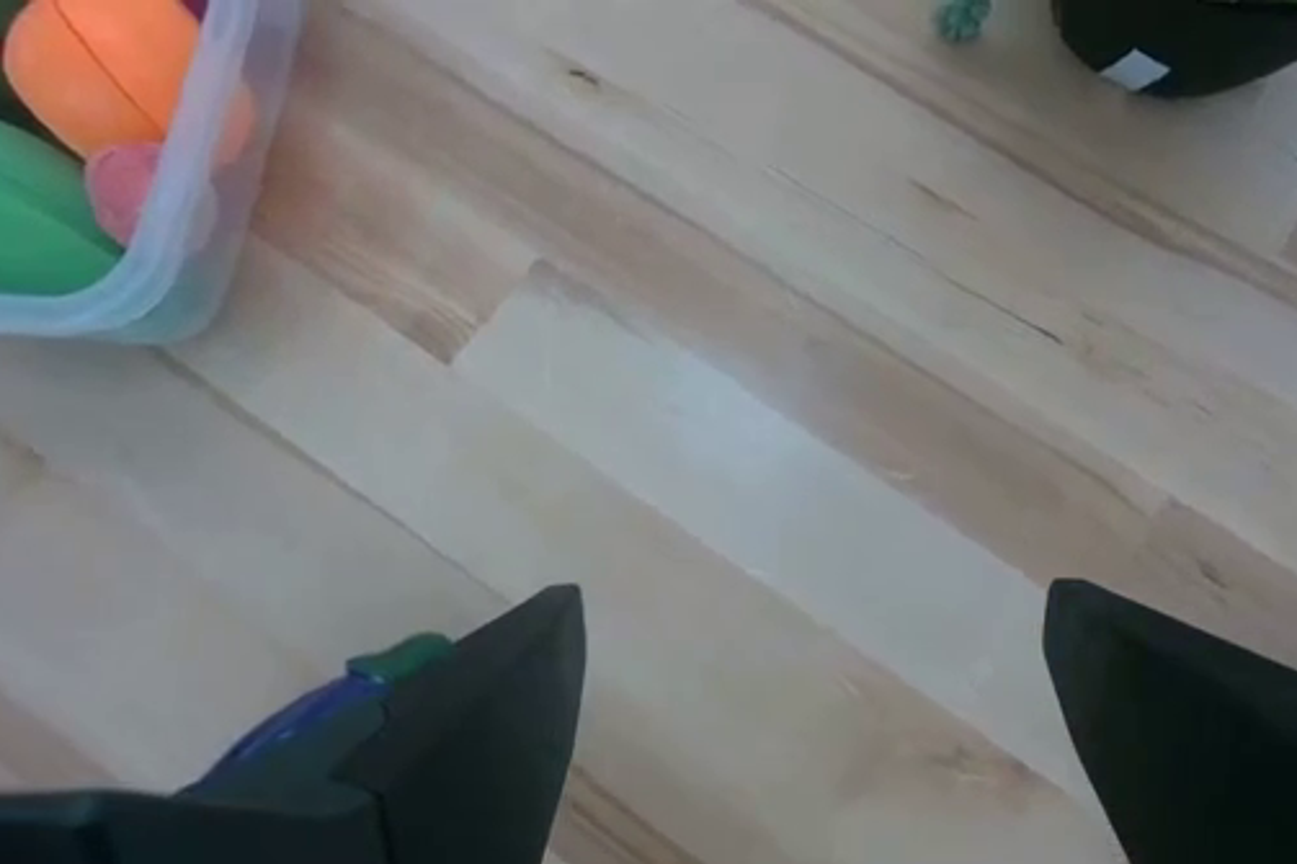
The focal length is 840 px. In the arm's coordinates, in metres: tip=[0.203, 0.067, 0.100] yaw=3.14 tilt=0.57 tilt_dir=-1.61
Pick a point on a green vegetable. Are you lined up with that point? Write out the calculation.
Green vegetable: at (3, 230)
Spot straight below the gripper: (764, 632)
Error right in the image ≈ -0.191 m
Error up in the image ≈ 0.095 m
Image right, in the arm's axes = (cos(yaw), sin(yaw)) = (cos(3.14), sin(3.14)) = (-1.000, 0.002)
Image up, in the arm's axes = (-sin(yaw), cos(yaw)) = (-0.002, -1.000)
Move = error right * image right + error up * image up = -0.191 * (-1.000, 0.002) + 0.095 * (-0.002, -1.000) = (0.191, -0.095) m
New position = tip + move = (0.203, 0.067) + (0.191, -0.095) = (0.394, -0.028) m
Length of the move = sqrt(0.191^2 + (-0.095)^2) = 0.213 m
Lined up (within 0.02 m)? 0.213 >= 0.02, so no
